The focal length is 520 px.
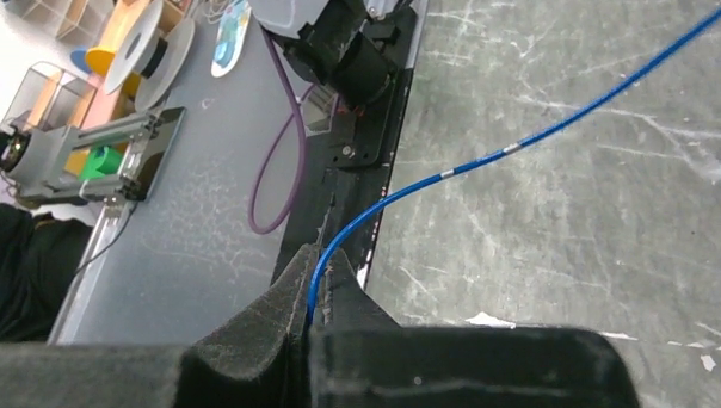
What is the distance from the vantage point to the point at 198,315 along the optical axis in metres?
0.591

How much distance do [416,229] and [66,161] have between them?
2.735 feet

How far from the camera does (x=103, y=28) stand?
2.556 m

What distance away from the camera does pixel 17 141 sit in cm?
97.0

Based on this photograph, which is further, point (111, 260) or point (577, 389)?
point (111, 260)

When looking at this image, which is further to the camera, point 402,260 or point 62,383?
point 402,260

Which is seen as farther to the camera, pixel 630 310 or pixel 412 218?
pixel 412 218

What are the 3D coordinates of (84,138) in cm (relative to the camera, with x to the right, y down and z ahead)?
(-53.8, -12.6, 98.2)

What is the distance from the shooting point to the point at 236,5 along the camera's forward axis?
33.71 inches

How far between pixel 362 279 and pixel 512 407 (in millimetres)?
449

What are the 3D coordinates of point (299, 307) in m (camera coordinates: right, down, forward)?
(-0.011, 0.019, 0.095)

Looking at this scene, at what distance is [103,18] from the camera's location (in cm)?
255.6

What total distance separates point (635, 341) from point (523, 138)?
7.14 inches

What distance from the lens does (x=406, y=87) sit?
0.543 meters

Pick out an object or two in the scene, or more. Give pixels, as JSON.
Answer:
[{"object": "blue cable", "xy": [547, 133]}]

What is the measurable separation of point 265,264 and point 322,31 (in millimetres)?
251

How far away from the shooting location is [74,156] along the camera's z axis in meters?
1.002

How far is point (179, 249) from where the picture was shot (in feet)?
2.191
